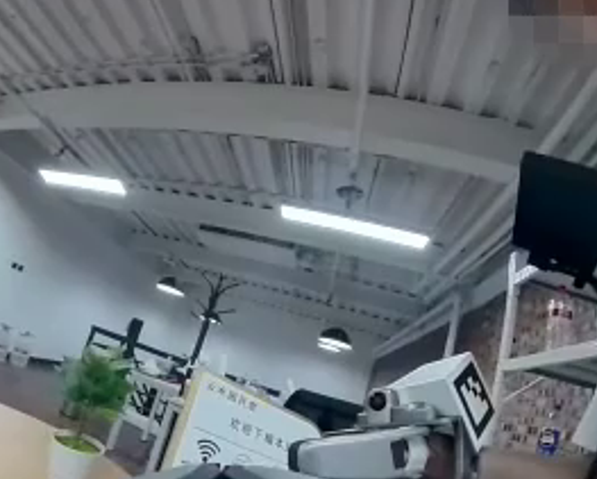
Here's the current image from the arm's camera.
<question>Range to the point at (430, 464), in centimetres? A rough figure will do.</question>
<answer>22cm.</answer>
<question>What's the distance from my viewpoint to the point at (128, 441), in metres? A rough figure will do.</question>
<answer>2.75m.</answer>
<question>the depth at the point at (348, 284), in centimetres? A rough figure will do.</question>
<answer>512cm.</answer>
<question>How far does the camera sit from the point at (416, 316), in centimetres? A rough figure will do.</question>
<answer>505cm.</answer>
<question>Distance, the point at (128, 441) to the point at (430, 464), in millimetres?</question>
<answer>3606mm.</answer>
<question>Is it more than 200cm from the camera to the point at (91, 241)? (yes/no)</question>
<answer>Yes.</answer>
